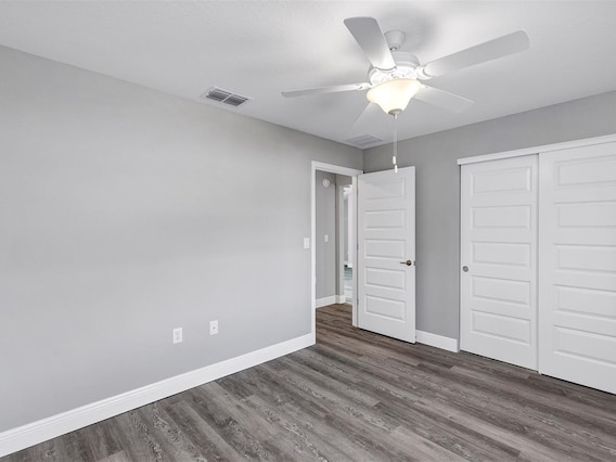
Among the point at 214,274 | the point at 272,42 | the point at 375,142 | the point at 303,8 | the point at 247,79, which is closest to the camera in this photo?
the point at 303,8

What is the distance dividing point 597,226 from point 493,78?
1523 mm

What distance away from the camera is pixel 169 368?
9.11 ft

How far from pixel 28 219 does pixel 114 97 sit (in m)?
1.05

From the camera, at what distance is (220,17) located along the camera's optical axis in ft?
5.85

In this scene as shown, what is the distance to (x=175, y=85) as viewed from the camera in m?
2.61

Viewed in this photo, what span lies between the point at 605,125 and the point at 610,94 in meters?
0.24

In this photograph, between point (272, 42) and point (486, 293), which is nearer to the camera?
point (272, 42)

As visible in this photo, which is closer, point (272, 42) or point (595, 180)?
point (272, 42)

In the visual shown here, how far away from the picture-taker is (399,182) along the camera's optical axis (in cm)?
393

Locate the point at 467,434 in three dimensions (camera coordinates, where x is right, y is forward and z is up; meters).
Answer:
(1.07, 2.14, -1.36)

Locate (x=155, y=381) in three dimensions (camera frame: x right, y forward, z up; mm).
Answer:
(-1227, 2693, -1214)

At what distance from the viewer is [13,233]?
2.12 meters

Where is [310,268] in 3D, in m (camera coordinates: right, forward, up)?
(0.04, 3.87, -0.44)

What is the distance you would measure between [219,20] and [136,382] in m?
2.60

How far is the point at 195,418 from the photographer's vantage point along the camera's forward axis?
95.1 inches

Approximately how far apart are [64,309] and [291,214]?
6.99ft

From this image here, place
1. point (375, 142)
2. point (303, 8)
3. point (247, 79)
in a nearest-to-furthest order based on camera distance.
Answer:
point (303, 8) < point (247, 79) < point (375, 142)

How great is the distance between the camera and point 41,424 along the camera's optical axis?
86.2 inches

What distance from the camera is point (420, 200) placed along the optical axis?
3895 mm

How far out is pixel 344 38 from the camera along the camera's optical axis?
1902mm

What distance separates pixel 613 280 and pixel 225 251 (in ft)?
10.9

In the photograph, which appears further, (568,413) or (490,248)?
(490,248)
